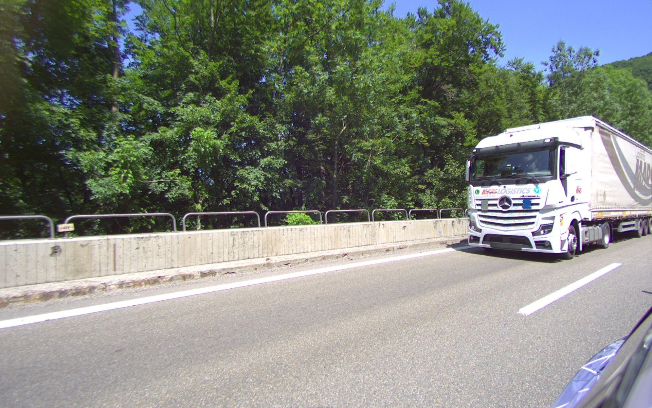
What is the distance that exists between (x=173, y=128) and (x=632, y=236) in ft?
65.4

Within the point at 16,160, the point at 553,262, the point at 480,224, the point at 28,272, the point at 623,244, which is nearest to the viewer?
the point at 28,272

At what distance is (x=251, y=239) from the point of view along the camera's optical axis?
8.16 m

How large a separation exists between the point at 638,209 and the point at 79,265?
62.1 ft

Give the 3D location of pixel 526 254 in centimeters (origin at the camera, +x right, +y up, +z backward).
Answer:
(588, -151, -967)

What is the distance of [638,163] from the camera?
13800 mm

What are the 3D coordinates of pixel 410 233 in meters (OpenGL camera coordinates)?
(3.21, -1.15, -12.16)

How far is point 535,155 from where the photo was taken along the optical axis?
10.8 metres

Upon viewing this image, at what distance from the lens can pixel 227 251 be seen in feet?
25.4

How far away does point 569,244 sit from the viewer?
8.87m

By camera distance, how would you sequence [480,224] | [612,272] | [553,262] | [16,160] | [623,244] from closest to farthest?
[612,272] < [553,262] < [480,224] < [623,244] < [16,160]

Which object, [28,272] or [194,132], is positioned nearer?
[28,272]

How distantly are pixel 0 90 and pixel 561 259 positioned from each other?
14.8 metres

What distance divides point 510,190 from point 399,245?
3496 millimetres

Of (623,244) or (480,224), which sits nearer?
(480,224)

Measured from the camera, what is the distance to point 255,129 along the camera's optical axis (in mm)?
14860

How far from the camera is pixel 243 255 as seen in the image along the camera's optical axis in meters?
7.99

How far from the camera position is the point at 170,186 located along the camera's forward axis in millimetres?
13331

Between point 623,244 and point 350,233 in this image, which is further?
point 623,244

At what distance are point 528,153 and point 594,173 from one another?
1.88 metres

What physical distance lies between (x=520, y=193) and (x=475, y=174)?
1564 mm

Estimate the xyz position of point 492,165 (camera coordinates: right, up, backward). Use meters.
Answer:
(5.67, 1.10, -11.18)

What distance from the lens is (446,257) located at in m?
9.07
